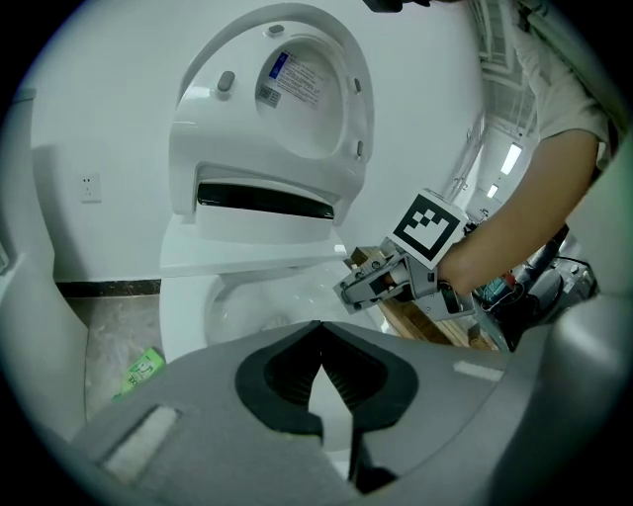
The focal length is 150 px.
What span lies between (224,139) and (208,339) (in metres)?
0.266

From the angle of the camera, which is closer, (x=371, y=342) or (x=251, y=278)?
(x=371, y=342)

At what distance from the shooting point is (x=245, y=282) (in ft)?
1.120

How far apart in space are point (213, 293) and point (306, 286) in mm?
242

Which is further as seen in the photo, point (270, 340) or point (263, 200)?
point (263, 200)

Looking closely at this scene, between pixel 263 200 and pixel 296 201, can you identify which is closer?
pixel 263 200

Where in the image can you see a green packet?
(137, 372)

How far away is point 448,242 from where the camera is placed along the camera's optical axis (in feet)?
0.382

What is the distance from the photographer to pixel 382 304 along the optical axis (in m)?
0.801

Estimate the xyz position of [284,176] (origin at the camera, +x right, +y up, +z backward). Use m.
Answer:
(-0.060, 0.132, -0.249)

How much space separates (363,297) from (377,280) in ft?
0.137

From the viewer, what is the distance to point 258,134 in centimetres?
18.2

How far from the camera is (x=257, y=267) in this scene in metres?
0.262

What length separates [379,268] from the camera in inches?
8.00

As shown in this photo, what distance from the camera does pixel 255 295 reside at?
350 millimetres

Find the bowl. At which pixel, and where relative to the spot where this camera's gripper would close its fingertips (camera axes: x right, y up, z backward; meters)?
(247, 310), offset (-0.176, -0.094, -0.216)

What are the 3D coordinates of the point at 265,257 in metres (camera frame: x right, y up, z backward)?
(-0.096, -0.014, -0.266)

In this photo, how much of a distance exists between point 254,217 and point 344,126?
281mm

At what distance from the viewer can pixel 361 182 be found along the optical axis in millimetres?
348
